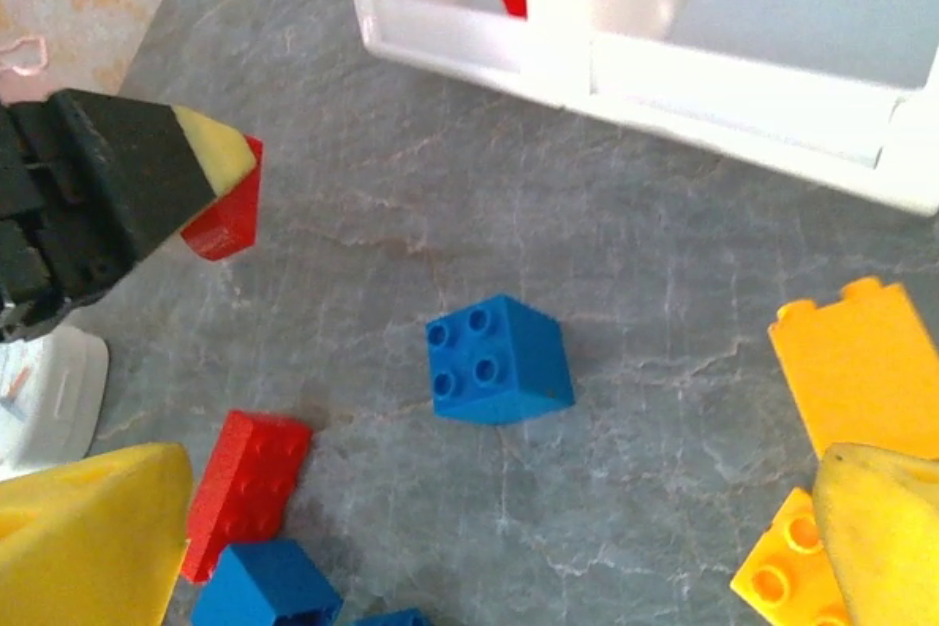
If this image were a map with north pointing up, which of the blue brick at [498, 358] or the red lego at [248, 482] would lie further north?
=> The blue brick.
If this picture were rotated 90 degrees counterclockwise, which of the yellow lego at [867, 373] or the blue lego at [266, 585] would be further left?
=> The yellow lego.
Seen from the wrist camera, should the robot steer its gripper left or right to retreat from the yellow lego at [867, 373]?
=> Left.
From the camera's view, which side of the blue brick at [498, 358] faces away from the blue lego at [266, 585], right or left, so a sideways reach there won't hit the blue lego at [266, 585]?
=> Right.
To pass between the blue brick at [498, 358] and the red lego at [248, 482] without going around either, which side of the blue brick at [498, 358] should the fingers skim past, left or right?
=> Left.
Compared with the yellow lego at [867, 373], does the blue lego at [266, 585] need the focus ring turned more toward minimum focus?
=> No.
